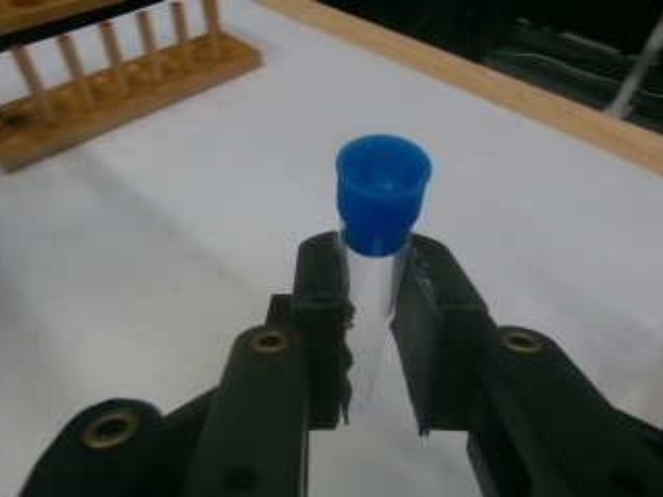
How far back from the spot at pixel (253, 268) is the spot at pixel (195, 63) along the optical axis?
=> Around 13.1 centimetres.
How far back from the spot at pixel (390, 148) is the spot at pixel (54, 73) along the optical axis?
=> Around 33.4 centimetres.
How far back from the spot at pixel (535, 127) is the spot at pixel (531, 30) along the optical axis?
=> Around 157.4 centimetres.
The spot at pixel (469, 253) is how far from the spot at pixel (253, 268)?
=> Around 13.5 centimetres.
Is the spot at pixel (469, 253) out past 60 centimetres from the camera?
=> No.
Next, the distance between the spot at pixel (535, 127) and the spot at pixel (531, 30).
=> Around 191.8 centimetres.
